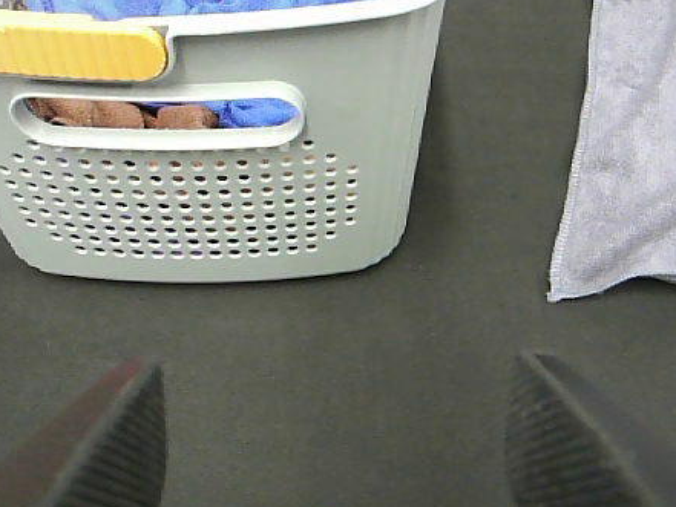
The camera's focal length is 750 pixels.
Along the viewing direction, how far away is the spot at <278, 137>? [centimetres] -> 32.3 cm
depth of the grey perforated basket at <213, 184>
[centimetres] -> 34.9 cm
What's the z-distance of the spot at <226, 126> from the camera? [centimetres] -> 42.3 cm
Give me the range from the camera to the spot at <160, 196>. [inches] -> 14.1 in
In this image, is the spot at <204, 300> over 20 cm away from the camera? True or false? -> True
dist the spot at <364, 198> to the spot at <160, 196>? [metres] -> 0.099 m
